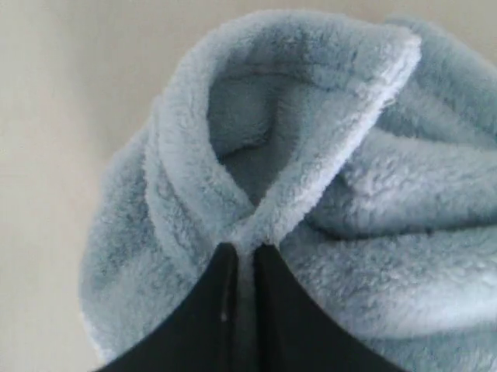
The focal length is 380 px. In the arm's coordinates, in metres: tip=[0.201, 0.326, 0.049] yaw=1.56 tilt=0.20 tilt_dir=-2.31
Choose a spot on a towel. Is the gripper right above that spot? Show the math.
Towel: pixel (394, 185)
Going straight down, the gripper lands at: (263, 213)
Gap right in the picture: about 0.046 m
Gap up in the picture: about 0.026 m
Picture right, in the arm's axes = (cos(yaw), sin(yaw)) = (cos(1.56), sin(1.56)) = (0.011, 1.000)
Picture up, in the arm's axes = (-sin(yaw), cos(yaw)) = (-1.000, 0.011)
Move = gap right * picture right + gap up * picture up = 0.046 * (0.011, 1.000) + 0.026 * (-1.000, 0.011) = (-0.025, 0.046) m
Target = tip + move = (0.201, 0.326) + (-0.025, 0.046) = (0.176, 0.372) m
Length of the move = sqrt((-0.025)^2 + 0.046^2) = 0.052 m
Lined up (within 0.02 m)? 0.052 >= 0.02, so no
